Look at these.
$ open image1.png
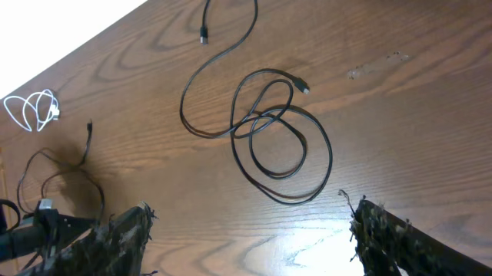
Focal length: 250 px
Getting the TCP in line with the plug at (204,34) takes 7.7 cm to the left and 5.1 cm up.
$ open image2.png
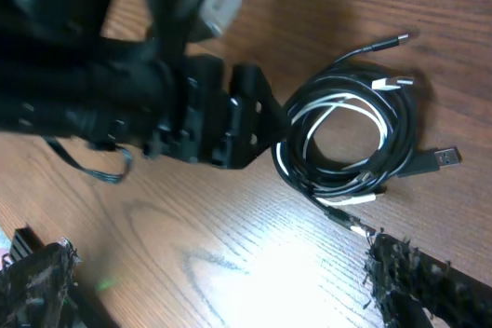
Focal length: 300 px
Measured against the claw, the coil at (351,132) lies right.
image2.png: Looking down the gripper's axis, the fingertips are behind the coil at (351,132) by 17.5 cm.
